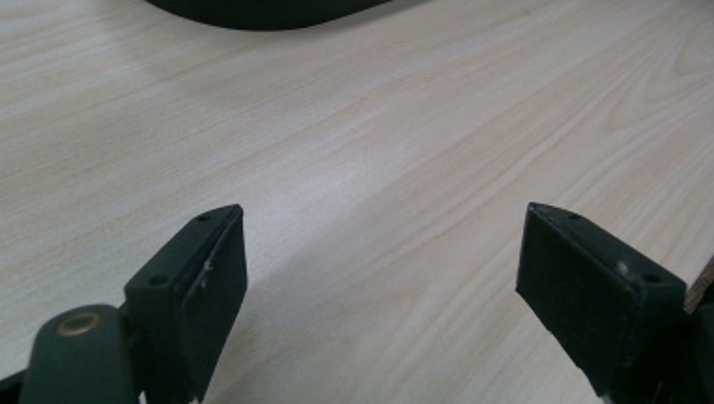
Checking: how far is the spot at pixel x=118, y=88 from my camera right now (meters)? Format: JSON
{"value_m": 0.147}
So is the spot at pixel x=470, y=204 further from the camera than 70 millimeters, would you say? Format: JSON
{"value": true}
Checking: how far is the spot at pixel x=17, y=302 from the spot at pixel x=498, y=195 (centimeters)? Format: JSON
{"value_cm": 16.8}
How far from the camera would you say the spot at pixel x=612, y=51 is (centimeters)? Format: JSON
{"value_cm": 23.6}
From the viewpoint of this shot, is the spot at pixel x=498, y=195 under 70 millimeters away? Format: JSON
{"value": false}
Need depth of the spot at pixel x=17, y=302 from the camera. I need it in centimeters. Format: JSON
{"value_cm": 11.0}
